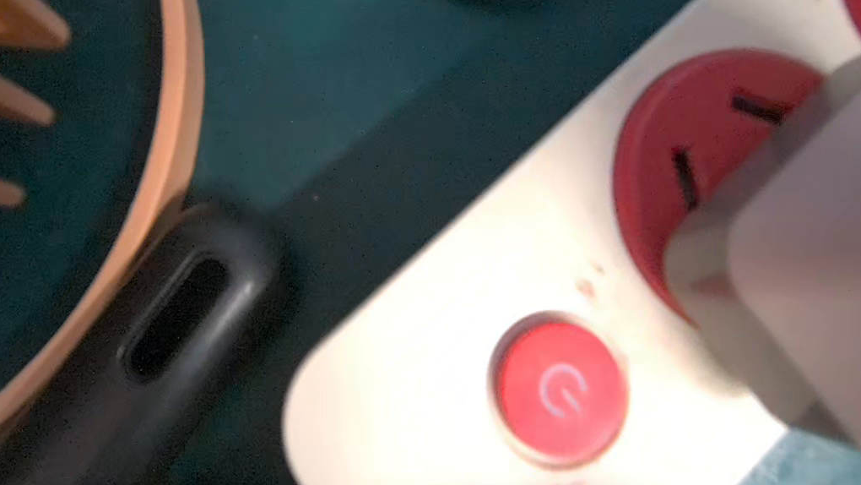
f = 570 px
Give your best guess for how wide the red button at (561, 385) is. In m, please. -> about 0.017 m
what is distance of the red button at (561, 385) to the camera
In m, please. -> about 0.069 m
